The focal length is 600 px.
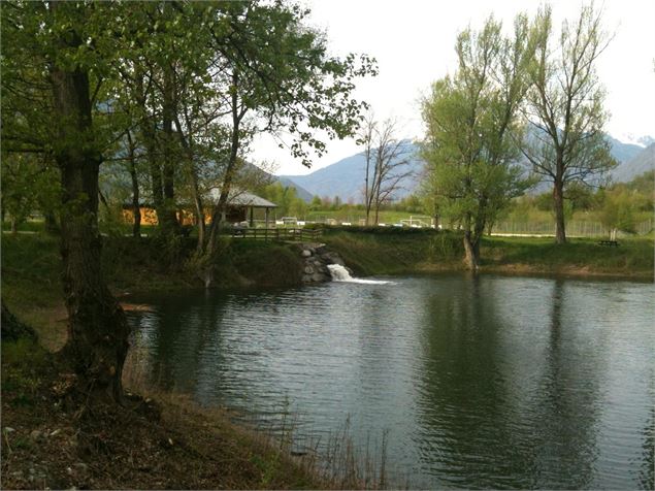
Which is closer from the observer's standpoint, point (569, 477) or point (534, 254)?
point (569, 477)

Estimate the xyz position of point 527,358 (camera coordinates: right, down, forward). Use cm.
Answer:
(593, 334, 1791)

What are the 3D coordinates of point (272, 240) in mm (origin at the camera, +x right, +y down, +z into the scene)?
(-3834, -326, 42406)

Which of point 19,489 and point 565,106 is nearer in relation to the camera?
point 19,489

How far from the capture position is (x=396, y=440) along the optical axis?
11.1 meters

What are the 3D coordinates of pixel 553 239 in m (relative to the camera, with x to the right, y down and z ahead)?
(21.51, -0.54, 57.59)

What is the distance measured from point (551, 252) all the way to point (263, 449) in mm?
46166

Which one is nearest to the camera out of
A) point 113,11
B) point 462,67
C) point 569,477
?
point 113,11

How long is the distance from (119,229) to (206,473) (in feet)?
12.8

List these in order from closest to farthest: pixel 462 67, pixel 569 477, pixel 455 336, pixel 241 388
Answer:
pixel 569 477 → pixel 241 388 → pixel 455 336 → pixel 462 67

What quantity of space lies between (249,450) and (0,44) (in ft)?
21.6

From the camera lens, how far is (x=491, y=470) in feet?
32.4

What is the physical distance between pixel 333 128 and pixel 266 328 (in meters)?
12.4

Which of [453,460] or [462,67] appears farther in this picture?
[462,67]

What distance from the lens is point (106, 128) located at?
862 centimetres

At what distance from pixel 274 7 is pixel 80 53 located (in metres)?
4.53

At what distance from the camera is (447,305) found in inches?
1144

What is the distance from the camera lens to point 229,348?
18203 millimetres

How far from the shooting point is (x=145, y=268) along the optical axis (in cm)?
3369

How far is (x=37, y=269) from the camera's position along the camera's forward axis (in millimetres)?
27562

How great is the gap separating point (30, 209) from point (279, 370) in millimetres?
9128

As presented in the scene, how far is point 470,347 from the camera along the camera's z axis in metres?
19.4

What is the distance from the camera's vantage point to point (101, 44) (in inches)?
284
